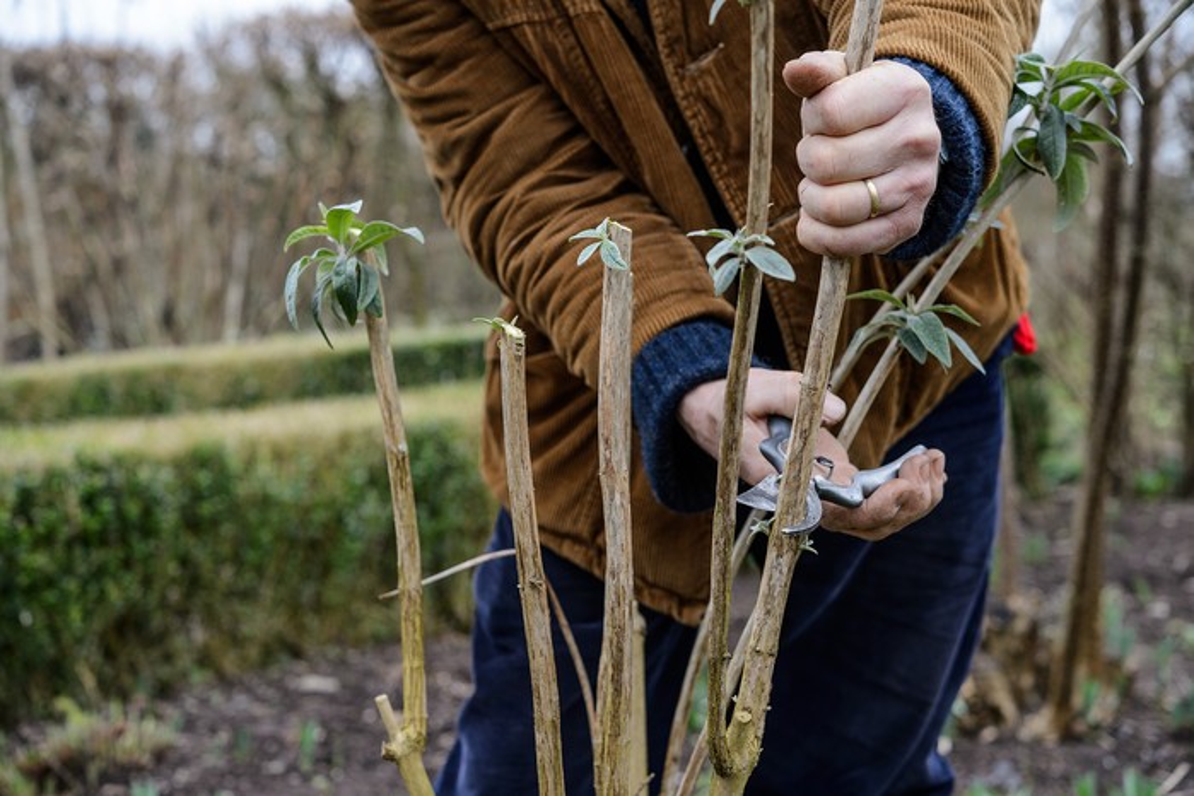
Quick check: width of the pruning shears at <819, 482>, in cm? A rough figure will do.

About 7 centimetres, judging by the image.

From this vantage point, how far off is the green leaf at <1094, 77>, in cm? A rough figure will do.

Its depth is about 123 centimetres.

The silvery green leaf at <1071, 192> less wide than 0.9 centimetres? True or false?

false

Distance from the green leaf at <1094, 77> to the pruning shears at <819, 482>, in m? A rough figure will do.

That's roughly 0.33 metres.

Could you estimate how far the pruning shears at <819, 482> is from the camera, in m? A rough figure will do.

Roughly 1.13 metres.

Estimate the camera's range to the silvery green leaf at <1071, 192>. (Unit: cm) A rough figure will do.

Looks like 129 centimetres.

